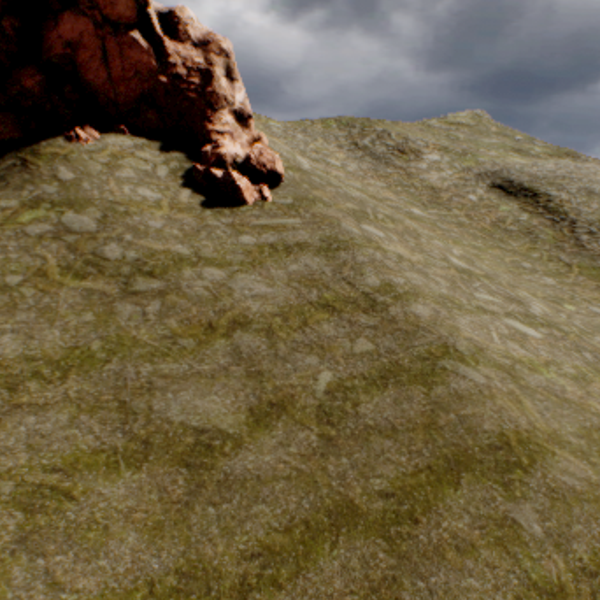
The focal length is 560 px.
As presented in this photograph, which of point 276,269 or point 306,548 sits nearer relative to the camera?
point 306,548

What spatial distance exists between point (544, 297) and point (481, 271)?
12.4ft

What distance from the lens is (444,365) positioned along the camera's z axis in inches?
571

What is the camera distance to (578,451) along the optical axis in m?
13.1

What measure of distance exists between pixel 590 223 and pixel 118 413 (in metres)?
31.5

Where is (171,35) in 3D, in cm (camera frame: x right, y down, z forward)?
(-521, -1079, 2549)

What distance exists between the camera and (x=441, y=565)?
33.0 feet

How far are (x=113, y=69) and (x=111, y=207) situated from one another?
272 inches

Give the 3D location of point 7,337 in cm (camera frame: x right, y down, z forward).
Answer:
(-683, 97, 1396)

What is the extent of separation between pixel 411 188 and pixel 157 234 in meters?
23.6

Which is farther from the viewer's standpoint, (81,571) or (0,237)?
(0,237)

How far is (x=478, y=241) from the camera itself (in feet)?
102

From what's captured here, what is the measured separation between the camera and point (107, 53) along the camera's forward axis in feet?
74.0

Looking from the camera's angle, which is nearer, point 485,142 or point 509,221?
point 509,221

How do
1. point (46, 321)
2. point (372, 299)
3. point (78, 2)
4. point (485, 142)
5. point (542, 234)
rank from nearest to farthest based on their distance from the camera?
1. point (46, 321)
2. point (372, 299)
3. point (78, 2)
4. point (542, 234)
5. point (485, 142)

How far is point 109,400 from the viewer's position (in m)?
12.9

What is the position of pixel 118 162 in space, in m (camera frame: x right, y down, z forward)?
(-6.34, -4.75, 21.41)

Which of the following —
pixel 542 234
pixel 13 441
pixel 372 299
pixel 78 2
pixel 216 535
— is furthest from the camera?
pixel 542 234

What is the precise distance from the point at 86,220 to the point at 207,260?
152 inches

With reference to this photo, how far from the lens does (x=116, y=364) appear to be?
13808mm

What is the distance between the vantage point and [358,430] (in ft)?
41.7

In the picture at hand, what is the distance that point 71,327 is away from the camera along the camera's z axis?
1460 cm

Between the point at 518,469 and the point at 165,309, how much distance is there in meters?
9.87
